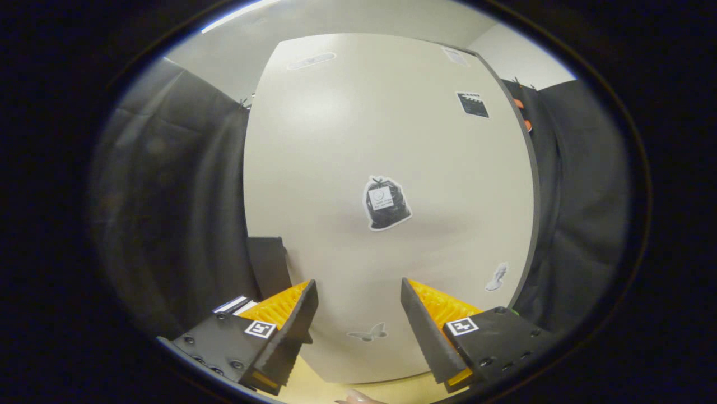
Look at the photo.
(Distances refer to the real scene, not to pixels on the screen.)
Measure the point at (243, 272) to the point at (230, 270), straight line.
About 8 centimetres
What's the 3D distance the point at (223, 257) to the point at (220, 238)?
About 10 centimetres
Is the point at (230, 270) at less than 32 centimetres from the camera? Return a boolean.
False
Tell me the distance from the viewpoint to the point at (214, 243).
About 59 centimetres
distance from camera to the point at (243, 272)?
About 69 centimetres
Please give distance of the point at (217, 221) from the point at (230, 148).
About 41 centimetres
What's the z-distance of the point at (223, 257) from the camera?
About 62 centimetres
